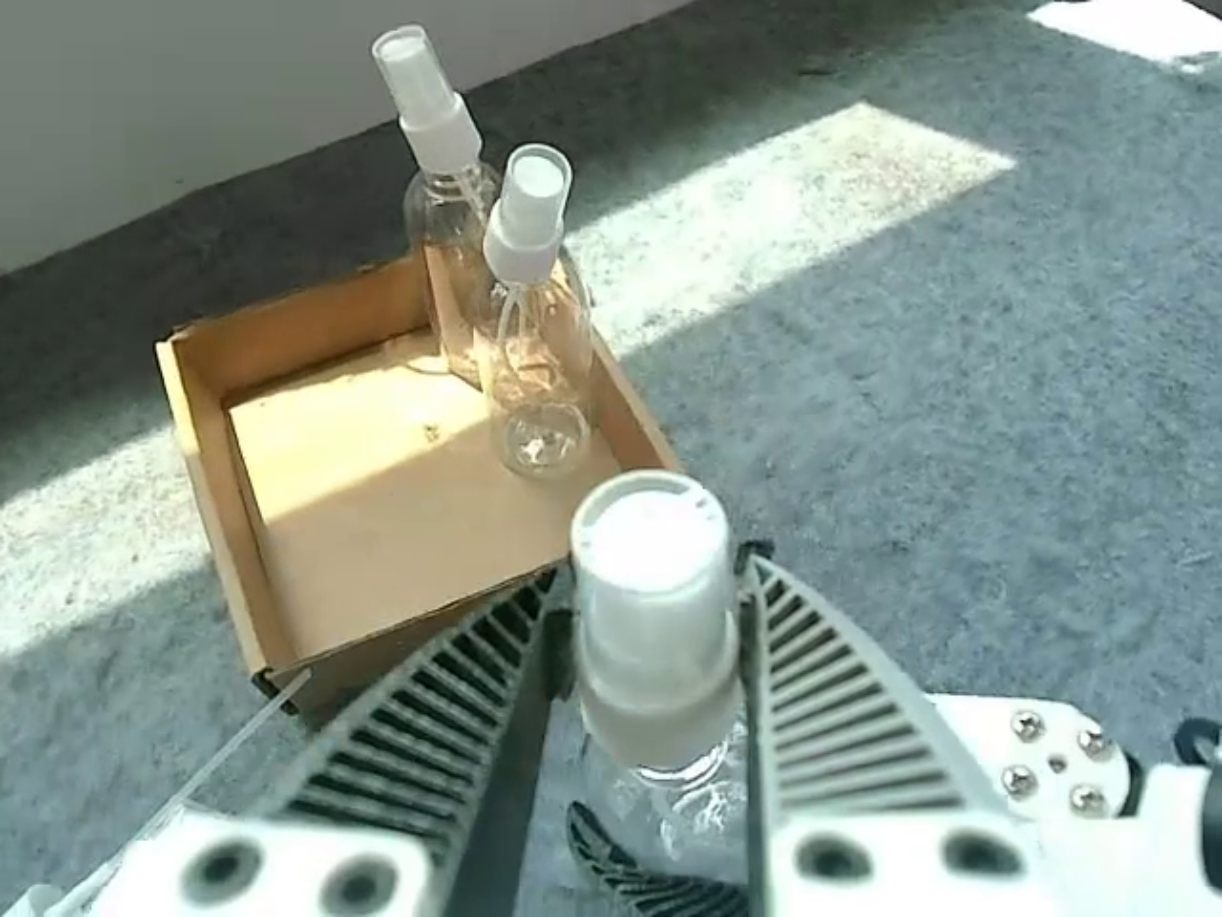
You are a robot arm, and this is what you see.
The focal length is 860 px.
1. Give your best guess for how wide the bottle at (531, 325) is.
0.039 m.
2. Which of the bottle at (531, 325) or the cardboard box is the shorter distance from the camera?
The bottle.
